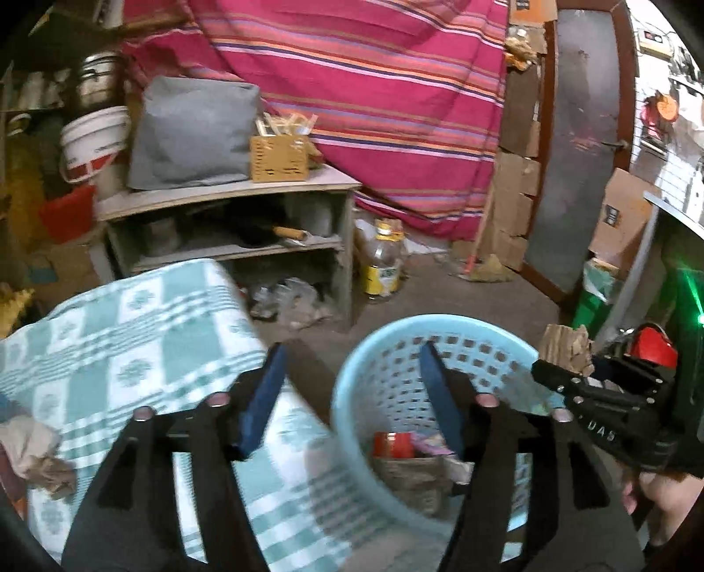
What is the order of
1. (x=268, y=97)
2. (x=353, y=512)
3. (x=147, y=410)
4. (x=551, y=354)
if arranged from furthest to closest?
(x=268, y=97) > (x=551, y=354) > (x=353, y=512) > (x=147, y=410)

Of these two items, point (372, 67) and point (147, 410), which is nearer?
point (147, 410)

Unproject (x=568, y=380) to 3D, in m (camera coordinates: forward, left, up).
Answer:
(0.130, -0.146, -0.068)

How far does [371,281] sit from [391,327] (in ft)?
2.714

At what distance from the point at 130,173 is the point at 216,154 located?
385 millimetres

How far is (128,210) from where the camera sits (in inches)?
21.07

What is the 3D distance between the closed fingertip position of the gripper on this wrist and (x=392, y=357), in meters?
0.188

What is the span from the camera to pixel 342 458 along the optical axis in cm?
16.7

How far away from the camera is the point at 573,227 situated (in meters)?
1.089

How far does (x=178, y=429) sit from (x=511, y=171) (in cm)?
174.3

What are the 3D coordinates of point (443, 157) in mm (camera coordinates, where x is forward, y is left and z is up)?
(1151, -436, 583)

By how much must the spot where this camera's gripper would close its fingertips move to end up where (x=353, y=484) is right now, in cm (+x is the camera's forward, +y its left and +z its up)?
(2.7, -0.2, -11.5)

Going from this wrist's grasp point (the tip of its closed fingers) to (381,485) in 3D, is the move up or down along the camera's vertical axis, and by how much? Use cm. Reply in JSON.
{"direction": "down", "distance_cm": 10.2}

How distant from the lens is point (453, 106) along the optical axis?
102.4 centimetres

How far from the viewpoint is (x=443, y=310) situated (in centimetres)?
115.6

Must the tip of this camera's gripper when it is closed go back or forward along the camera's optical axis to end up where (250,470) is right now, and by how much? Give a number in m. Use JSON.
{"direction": "forward", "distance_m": 0.031}

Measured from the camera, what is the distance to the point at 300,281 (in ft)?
3.065

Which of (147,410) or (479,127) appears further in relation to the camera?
(479,127)

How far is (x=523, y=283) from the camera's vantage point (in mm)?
1385

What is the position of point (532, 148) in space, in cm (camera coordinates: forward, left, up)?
(116.5, -102.9, 75.5)

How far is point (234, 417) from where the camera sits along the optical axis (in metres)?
0.069

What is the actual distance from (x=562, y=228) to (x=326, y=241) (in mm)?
1295

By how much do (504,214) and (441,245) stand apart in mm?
447

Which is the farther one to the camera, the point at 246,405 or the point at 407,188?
the point at 407,188

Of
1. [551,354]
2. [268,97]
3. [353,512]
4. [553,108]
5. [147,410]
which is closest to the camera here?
[147,410]

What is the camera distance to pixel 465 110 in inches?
41.39

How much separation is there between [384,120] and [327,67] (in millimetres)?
322
